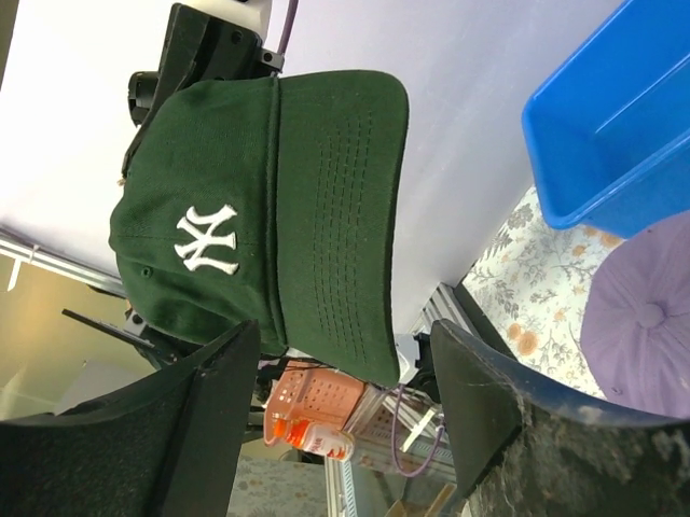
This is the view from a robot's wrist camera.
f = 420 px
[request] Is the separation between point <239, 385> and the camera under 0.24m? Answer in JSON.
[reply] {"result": true}
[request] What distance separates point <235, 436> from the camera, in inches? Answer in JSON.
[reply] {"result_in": 4.5}
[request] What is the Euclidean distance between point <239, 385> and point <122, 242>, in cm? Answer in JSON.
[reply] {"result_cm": 15.0}
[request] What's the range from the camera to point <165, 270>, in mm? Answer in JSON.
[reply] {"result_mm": 225}
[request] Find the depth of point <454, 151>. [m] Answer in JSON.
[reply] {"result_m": 0.842}
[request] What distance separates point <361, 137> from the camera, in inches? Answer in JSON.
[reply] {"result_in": 6.8}
